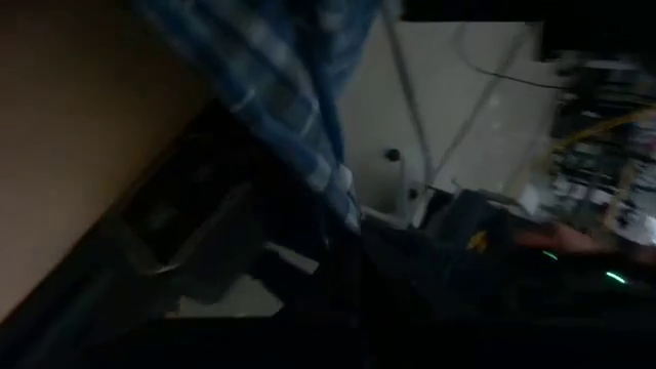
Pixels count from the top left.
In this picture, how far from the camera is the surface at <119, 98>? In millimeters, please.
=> 118 mm
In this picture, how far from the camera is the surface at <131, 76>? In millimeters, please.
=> 119 mm
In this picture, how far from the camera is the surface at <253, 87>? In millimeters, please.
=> 139 mm
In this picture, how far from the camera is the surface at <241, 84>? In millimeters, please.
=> 136 mm
